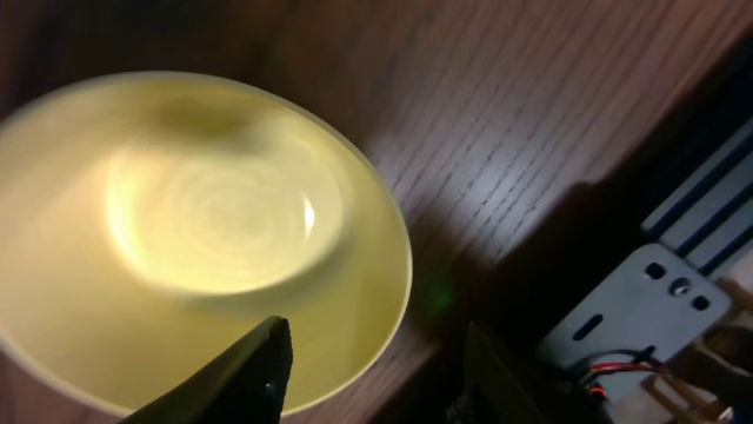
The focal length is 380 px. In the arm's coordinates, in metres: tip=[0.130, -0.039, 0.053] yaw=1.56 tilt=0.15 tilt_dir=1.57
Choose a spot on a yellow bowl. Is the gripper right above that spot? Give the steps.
Yellow bowl: pixel (200, 213)
Spot straight below the gripper: (350, 236)
Offset right in the picture ≈ -0.055 m
Offset up in the picture ≈ 0.009 m
Picture right, in the arm's axes = (cos(yaw), sin(yaw)) = (cos(1.56), sin(1.56)) = (0.011, 1.000)
Picture up, in the arm's axes = (-sin(yaw), cos(yaw)) = (-1.000, 0.011)
Move = offset right · picture right + offset up · picture up = -0.055 · (0.011, 1.000) + 0.009 · (-1.000, 0.011) = (-0.010, -0.055) m
Target = tip + move = (0.130, -0.039) + (-0.010, -0.055) = (0.120, -0.094) m
Length of the move = √((-0.010)² + (-0.055)²) = 0.056 m
Lined up (within 0.02 m)? 0.056 ≥ 0.02, so no
